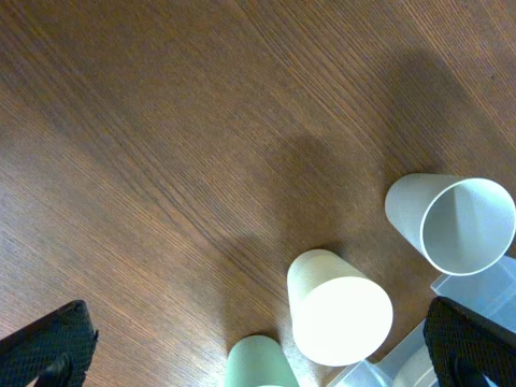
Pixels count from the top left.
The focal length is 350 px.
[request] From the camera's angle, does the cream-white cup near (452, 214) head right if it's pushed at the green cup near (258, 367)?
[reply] no
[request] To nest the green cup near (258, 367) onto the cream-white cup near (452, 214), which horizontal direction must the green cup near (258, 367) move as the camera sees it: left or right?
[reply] right
